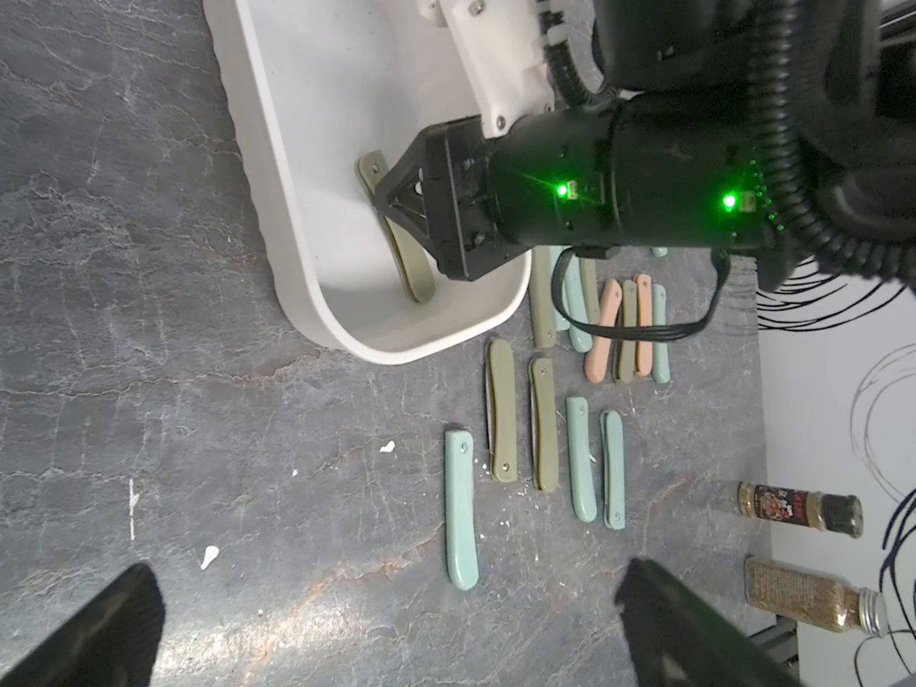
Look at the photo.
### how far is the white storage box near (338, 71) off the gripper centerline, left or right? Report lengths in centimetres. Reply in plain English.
The left/right gap between the gripper fingers and the white storage box near (338, 71) measures 3.2 centimetres left.

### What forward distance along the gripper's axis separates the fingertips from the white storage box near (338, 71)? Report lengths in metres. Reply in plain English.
Only counting the approach direction, the white storage box near (338, 71) is forward of the fingertip plane by 0.289 metres.

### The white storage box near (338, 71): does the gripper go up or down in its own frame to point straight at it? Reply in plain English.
For pointing at the white storage box near (338, 71), the required vertical shift in the gripper's own frame is up.

